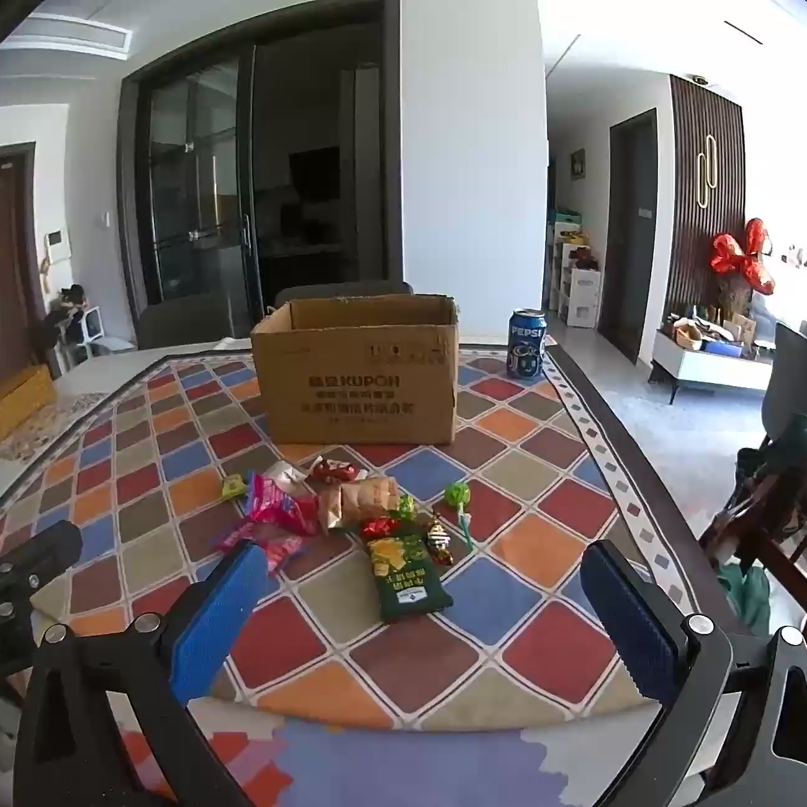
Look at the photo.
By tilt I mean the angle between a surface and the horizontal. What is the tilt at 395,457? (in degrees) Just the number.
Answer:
0
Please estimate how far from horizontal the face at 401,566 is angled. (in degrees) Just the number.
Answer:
4
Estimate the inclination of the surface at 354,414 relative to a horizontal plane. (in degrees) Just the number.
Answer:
85
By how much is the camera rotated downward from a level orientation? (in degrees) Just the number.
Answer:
27
